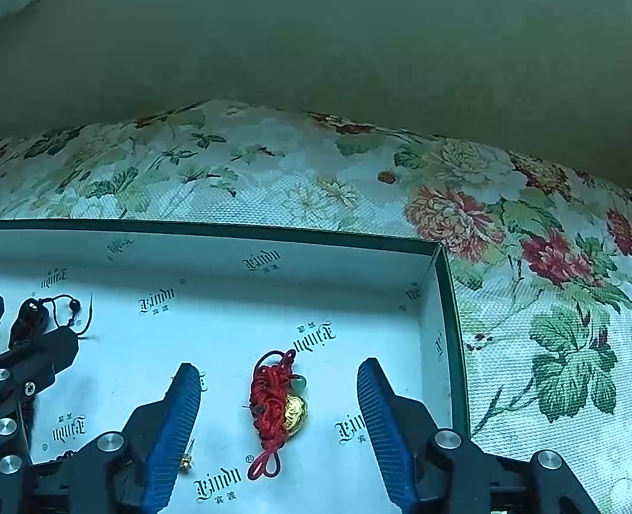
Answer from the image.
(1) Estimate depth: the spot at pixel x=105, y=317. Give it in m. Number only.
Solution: 0.155
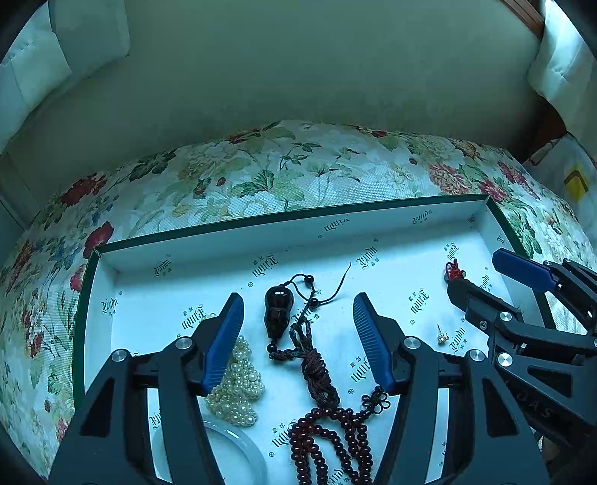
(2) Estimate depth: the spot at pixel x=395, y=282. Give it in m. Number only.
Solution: 0.149
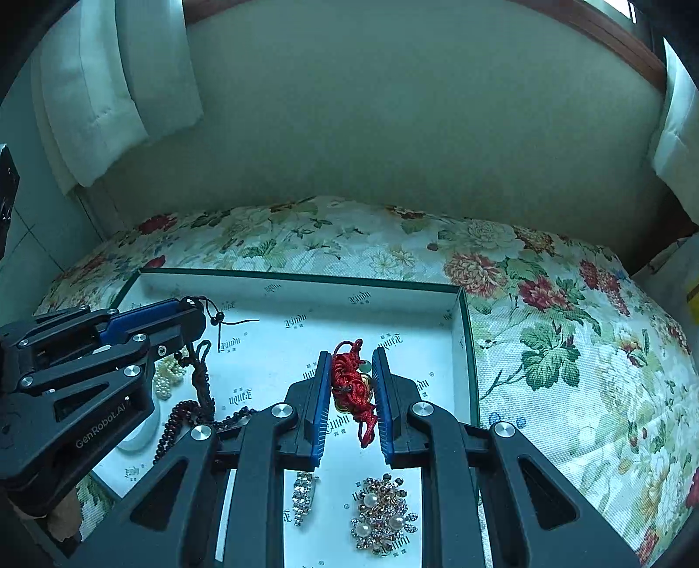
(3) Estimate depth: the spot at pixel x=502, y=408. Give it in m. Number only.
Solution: 0.156
